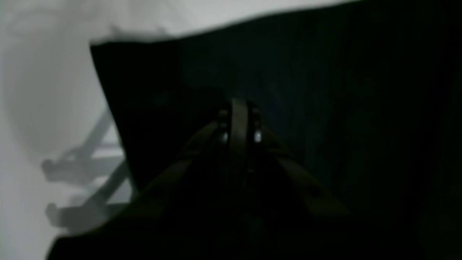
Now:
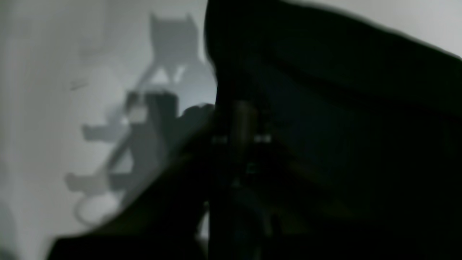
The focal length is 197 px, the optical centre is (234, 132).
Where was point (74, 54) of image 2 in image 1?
out of view
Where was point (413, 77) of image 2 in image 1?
out of view
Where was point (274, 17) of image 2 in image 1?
out of view
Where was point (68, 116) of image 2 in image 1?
out of view
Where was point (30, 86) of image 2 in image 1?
out of view
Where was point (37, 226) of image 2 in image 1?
out of view
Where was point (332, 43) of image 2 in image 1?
out of view
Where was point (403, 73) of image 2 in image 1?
out of view
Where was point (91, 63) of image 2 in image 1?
out of view
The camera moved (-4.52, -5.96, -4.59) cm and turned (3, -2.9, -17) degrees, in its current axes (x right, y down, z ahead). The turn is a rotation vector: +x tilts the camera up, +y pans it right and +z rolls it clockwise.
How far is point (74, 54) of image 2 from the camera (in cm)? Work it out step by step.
Match in image 1: out of view, so can't triangulate
Depth: about 18.1 cm
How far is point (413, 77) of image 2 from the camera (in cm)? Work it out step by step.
Match in image 1: out of view, so can't triangulate
Depth: about 20.7 cm
